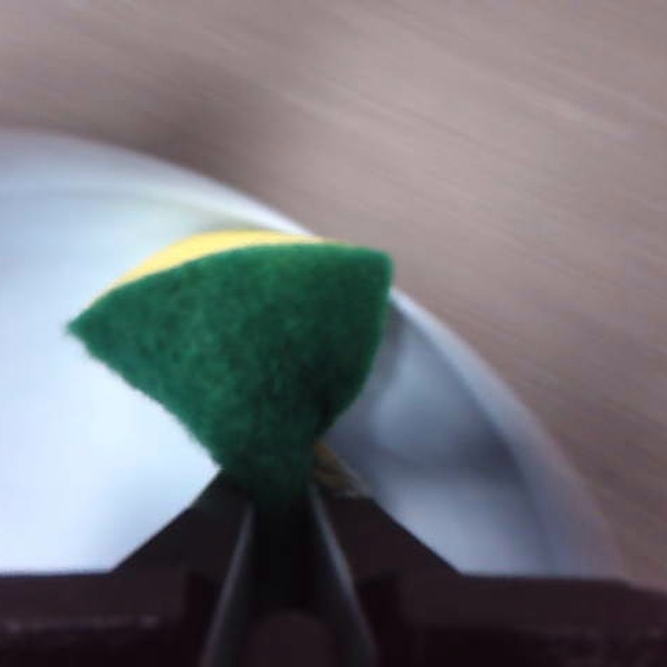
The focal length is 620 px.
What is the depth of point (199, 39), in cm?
32.7
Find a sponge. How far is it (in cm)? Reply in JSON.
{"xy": [246, 330], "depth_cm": 10.6}
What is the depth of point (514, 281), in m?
0.276
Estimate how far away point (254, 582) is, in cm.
10.6
